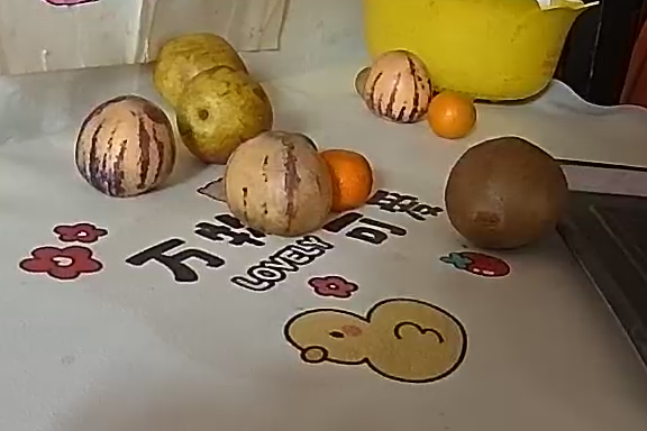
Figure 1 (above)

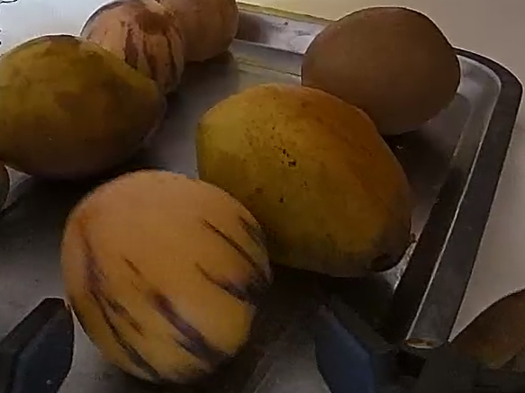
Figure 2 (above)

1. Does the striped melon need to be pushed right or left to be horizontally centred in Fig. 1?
right
